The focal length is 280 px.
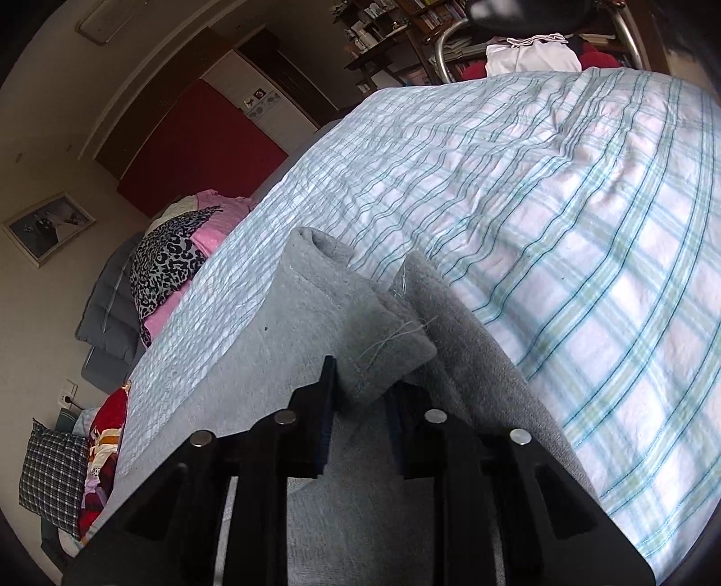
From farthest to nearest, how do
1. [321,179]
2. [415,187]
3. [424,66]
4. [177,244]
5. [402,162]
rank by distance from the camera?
[424,66] → [177,244] → [321,179] → [402,162] → [415,187]

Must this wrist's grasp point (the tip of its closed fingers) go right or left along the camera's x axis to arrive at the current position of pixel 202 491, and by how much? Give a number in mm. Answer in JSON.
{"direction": "left", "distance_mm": 36}

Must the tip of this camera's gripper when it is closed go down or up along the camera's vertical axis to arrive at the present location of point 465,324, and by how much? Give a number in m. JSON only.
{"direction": "up", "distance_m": 0.025}

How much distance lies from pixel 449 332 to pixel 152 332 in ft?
4.46

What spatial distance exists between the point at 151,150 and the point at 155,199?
0.68m

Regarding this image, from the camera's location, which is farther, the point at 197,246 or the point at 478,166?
the point at 197,246

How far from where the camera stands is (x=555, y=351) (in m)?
0.09

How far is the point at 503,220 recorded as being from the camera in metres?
0.14

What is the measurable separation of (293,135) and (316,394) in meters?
3.98

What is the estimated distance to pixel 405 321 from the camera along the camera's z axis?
0.342 ft

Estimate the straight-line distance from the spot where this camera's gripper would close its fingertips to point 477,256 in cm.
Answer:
9.0

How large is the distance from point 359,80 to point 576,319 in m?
4.21

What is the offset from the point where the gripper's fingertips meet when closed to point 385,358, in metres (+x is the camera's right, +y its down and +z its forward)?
(0.009, -0.014, -0.030)

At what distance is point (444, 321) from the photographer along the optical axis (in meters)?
0.11

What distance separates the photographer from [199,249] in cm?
100.4

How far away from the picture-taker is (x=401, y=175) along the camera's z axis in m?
0.29

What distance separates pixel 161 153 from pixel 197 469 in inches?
154.41

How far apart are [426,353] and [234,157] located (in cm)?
364.0

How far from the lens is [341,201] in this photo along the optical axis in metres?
0.36

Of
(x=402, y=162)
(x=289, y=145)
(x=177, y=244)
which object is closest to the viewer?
(x=402, y=162)

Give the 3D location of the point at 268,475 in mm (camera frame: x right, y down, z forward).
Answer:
(-21, 42, 53)

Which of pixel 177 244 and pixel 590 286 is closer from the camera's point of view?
pixel 590 286

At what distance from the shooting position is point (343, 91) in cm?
368.5

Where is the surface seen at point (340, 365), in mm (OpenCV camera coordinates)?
(-7, 28, 110)

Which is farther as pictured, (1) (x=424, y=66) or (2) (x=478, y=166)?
(1) (x=424, y=66)

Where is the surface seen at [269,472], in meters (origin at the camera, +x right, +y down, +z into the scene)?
(-0.021, 0.042, 0.053)

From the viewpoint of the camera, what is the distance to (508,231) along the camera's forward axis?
0.13m
